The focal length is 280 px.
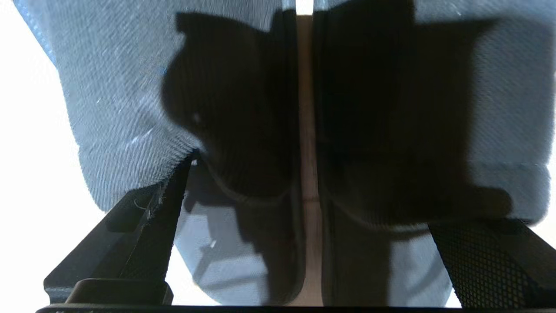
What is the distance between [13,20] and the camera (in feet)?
0.399

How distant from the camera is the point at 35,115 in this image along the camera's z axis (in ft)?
0.458

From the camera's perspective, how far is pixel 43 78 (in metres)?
0.132

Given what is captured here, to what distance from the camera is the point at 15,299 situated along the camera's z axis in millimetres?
201

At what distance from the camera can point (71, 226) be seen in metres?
0.172

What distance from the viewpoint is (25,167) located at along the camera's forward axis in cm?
15.3

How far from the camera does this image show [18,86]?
0.436ft

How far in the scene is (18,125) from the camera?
0.142 m

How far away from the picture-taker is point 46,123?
0.465 feet
